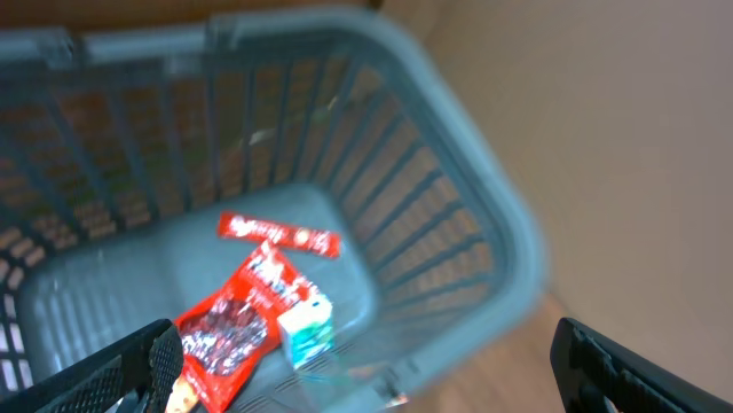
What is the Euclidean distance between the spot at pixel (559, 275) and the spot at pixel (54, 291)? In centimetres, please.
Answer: 68.6
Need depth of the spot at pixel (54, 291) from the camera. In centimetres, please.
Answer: 38.3
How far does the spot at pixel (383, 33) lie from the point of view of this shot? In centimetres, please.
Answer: 33.3
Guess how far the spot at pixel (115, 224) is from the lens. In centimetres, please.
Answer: 40.3
